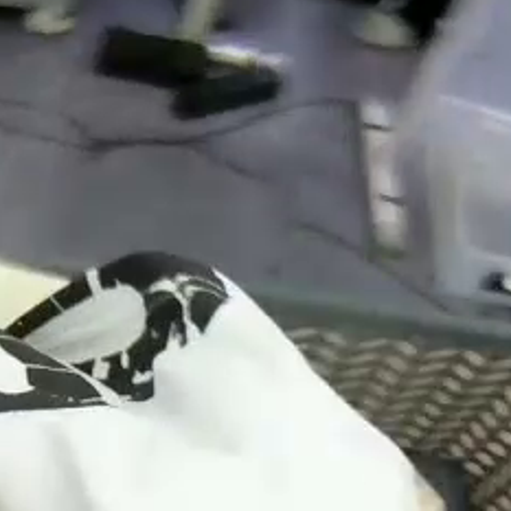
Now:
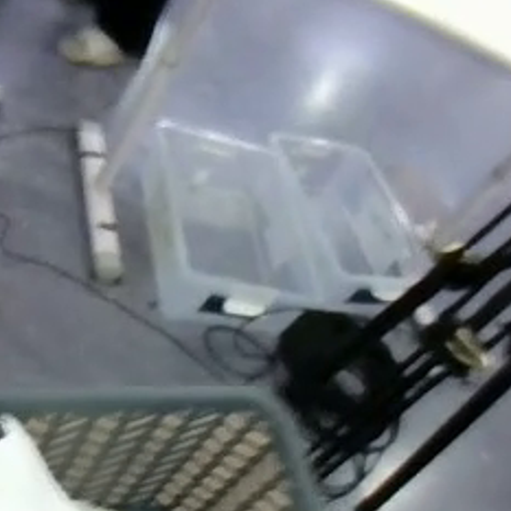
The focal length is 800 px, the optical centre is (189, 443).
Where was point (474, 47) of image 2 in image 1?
out of view
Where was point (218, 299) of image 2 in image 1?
[499, 277]
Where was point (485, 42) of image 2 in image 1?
out of view
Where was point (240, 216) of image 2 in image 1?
out of view
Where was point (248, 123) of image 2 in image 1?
out of view
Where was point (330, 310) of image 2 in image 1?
out of view
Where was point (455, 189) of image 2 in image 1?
out of view
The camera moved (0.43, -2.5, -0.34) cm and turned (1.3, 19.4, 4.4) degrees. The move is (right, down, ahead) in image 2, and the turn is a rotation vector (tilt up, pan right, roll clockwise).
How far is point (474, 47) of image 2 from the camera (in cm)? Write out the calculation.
Same point in image 1: out of view, so can't triangulate
Estimated depth ~ 122.6 cm
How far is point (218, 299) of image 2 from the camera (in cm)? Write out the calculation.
Same point in image 1: (499, 277)
Lens distortion: too large to triangulate
Estimated depth ~ 175.1 cm
